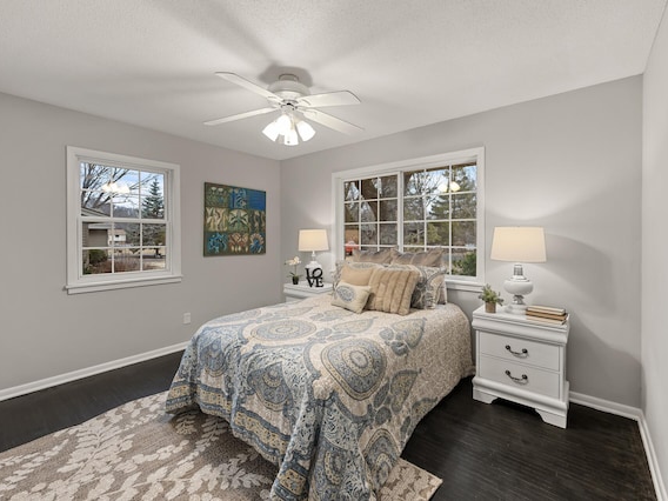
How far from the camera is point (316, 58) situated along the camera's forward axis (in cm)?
209

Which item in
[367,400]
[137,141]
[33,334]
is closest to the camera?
[367,400]

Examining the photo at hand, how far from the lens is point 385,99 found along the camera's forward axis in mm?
2708

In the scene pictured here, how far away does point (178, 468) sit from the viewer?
73.3 inches

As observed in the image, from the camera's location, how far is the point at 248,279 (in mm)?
4533

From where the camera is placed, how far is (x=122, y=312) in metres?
3.41

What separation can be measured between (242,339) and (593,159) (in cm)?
288

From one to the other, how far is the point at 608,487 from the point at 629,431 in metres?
0.72

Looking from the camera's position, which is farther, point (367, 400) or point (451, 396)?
point (451, 396)

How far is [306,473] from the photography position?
58.7 inches

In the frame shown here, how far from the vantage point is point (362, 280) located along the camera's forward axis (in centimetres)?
287

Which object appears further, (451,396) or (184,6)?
(451,396)

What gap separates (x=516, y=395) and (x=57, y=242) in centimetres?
411

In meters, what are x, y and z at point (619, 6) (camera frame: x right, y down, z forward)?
(1.47, -1.25, 1.55)

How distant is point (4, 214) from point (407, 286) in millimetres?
3381

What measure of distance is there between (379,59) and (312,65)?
1.50ft

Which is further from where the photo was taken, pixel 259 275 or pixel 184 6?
pixel 259 275

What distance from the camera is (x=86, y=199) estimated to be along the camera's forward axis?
3.29 m

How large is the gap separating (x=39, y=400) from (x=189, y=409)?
1.32 m

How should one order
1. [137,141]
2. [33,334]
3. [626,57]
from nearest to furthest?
[626,57], [33,334], [137,141]

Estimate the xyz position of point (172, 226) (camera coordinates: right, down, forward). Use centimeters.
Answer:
(-187, -28, 380)

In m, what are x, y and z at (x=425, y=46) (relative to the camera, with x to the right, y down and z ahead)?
(0.57, -1.26, 1.94)

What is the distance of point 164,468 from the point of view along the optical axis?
6.11ft
